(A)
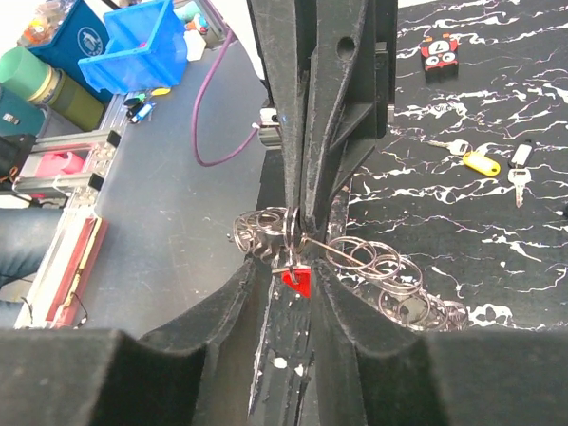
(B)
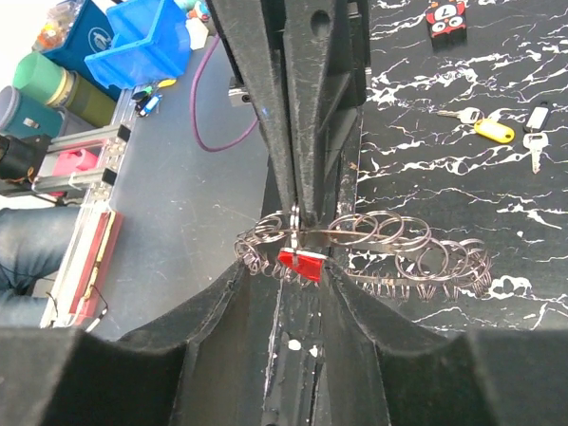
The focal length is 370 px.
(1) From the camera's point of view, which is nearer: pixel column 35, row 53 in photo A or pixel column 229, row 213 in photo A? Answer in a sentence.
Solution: Pixel column 229, row 213 in photo A is closer to the camera.
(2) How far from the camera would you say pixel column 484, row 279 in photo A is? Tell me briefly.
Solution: 434 millimetres, roughly.
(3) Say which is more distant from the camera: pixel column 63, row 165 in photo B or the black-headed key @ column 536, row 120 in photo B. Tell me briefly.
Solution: Looks like pixel column 63, row 165 in photo B.
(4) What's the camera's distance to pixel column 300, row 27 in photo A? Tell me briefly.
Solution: Approximately 165 millimetres.
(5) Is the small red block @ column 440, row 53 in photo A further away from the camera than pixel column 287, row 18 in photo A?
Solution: yes
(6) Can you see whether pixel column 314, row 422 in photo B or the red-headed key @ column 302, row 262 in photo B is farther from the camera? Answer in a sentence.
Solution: Pixel column 314, row 422 in photo B is deeper.
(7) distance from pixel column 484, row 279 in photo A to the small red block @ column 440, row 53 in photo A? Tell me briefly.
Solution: Roughly 354 millimetres.
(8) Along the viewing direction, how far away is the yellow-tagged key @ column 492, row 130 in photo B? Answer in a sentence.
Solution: The yellow-tagged key @ column 492, row 130 in photo B sits about 467 millimetres away.
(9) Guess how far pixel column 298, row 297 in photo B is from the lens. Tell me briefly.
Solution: 509 millimetres or so.
